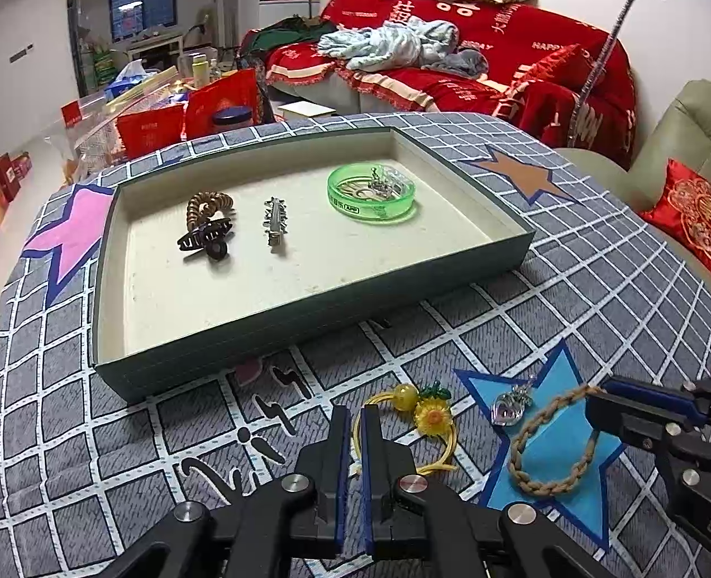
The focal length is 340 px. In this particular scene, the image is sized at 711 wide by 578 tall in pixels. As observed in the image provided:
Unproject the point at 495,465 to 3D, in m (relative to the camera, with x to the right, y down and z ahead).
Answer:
(0.069, 0.085, 0.143)

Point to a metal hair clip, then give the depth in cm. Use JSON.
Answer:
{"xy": [275, 218], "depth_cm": 25.1}

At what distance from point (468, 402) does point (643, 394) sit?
3.65 inches

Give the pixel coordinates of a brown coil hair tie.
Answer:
(208, 204)

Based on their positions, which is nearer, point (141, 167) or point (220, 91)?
point (141, 167)

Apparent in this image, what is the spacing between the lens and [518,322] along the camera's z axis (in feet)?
0.687

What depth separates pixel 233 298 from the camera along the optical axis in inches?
8.06

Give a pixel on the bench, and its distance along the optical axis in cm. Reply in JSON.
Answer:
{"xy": [605, 302], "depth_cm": 23.2}

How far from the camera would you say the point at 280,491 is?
0.068 metres

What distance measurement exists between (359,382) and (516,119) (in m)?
1.007

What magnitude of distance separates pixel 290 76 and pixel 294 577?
2.370 meters

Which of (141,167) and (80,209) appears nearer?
(80,209)

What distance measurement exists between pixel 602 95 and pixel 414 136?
1.199 meters

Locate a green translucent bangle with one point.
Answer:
(373, 193)

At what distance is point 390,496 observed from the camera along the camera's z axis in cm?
7.0

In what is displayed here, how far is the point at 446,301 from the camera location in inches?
8.53

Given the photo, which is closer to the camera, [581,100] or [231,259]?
[231,259]

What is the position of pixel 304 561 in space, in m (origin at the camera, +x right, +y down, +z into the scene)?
(-0.022, 0.111, 0.108)

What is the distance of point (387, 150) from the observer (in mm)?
359

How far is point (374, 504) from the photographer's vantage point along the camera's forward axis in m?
0.067

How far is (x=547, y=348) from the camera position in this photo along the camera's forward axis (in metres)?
0.195
